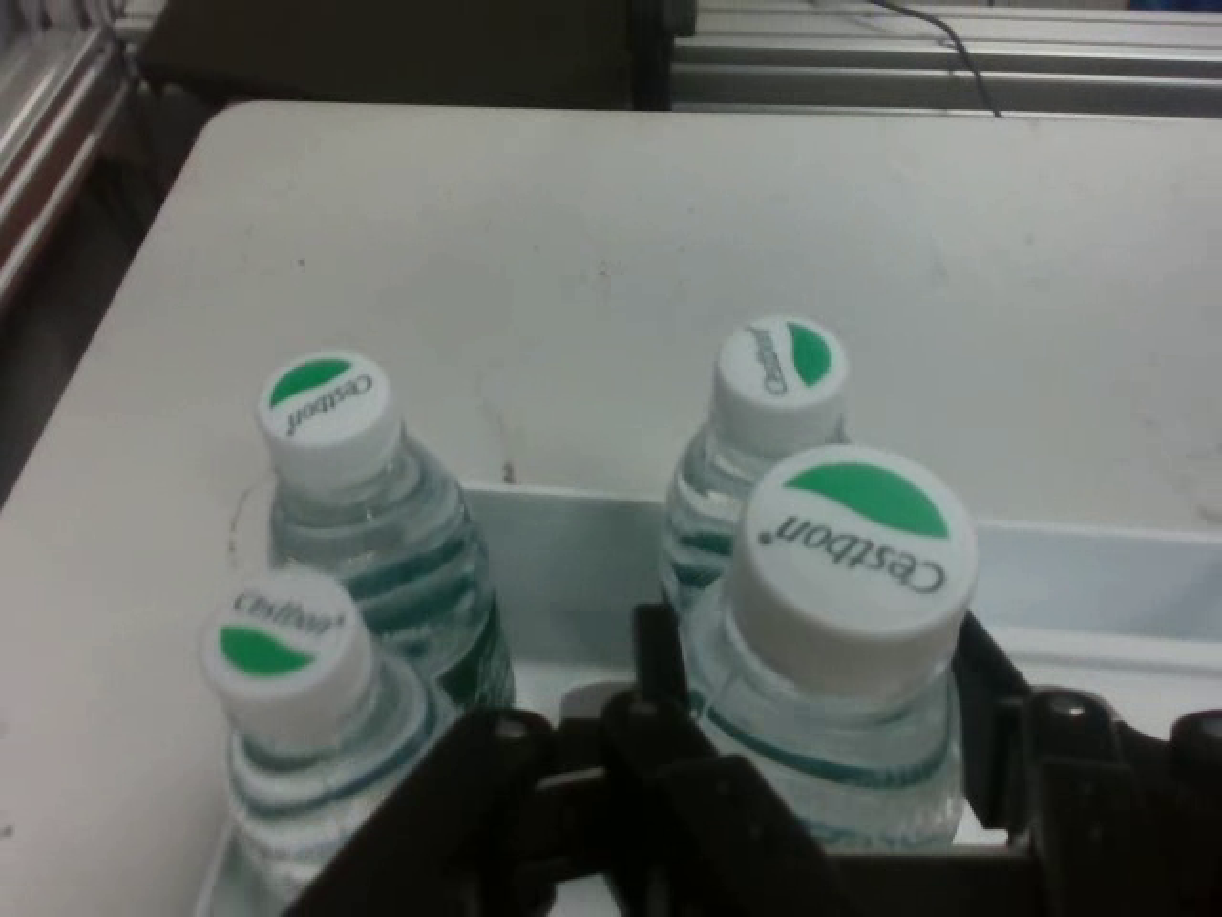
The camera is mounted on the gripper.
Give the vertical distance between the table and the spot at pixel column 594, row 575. Around 3.8 centimeters.
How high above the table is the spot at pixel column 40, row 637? Around 0.0 centimeters.
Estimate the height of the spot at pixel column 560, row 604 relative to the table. Around 1.9 centimeters.
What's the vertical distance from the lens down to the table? Around 38.7 centimeters.
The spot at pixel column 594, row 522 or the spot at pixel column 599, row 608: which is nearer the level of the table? The spot at pixel column 599, row 608.
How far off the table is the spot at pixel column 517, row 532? Around 6.0 centimeters.
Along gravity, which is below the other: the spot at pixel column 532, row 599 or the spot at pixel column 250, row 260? The spot at pixel column 250, row 260.
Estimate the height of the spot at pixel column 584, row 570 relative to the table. Around 4.1 centimeters.
